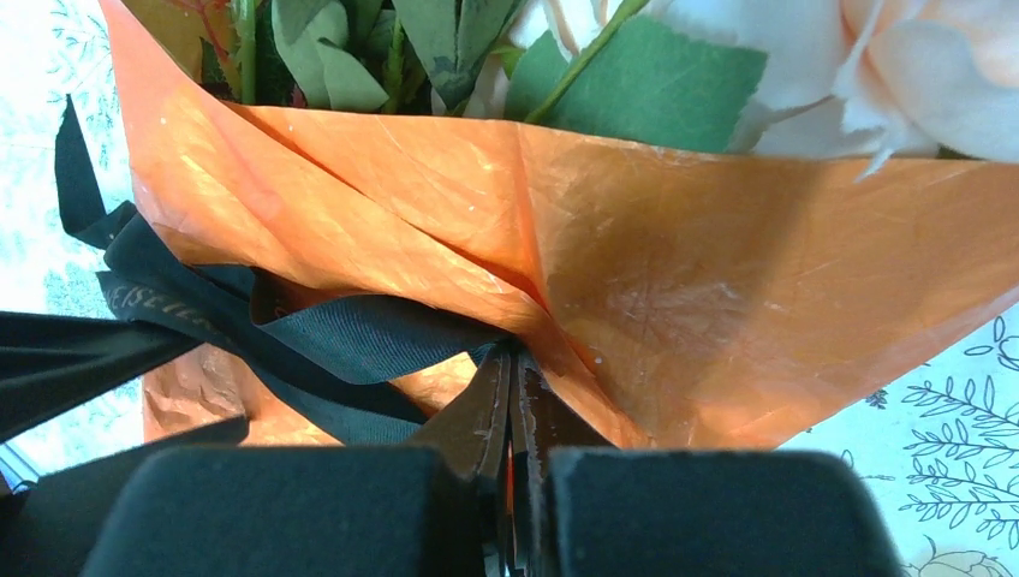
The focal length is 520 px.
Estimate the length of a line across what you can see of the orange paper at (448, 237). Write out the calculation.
True size ≈ 21.5 cm
Edges: (134, 179), (966, 333)
Size in the image = √((966 − 134)² + (333 − 179)²) = 846 px
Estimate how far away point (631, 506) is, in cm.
3.1
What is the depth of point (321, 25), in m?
0.112
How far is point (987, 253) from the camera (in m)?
0.096
